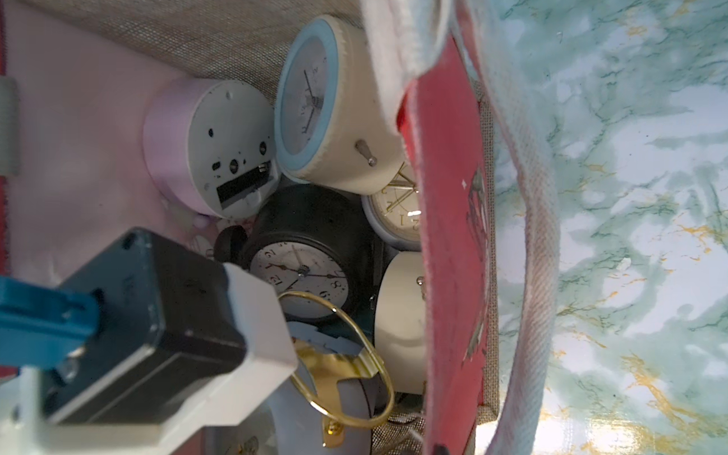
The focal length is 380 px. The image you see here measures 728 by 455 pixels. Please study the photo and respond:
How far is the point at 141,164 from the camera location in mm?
246

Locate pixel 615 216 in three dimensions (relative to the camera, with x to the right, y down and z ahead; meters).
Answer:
(0.188, -0.008, 0.265)

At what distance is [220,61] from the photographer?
0.26 m

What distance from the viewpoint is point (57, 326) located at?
0.305ft

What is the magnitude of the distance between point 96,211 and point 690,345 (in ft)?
1.27

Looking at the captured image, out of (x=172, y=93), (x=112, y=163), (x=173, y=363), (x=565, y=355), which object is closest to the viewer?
(x=173, y=363)

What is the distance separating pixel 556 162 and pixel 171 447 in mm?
289

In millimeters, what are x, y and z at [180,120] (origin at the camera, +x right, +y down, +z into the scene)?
(-107, -58, 239)

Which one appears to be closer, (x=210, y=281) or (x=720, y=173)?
(x=210, y=281)

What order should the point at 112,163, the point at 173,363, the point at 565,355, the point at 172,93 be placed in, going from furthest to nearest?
the point at 565,355, the point at 172,93, the point at 112,163, the point at 173,363

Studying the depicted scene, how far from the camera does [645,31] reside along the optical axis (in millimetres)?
266

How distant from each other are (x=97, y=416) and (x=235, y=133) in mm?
190

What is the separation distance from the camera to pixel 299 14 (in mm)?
216

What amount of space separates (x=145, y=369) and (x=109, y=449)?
28 millimetres

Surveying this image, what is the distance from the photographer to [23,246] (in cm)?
19.6

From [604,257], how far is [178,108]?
304 mm

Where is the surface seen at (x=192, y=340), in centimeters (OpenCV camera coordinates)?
(-4.2, 2.6, 9.6)

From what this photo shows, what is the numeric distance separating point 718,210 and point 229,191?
1.087ft

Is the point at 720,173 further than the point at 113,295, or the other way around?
the point at 720,173

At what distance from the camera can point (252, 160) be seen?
0.27 metres

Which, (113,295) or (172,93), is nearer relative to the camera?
(113,295)

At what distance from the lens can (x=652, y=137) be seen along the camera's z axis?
10.18 inches

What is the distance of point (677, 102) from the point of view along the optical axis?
0.25 m
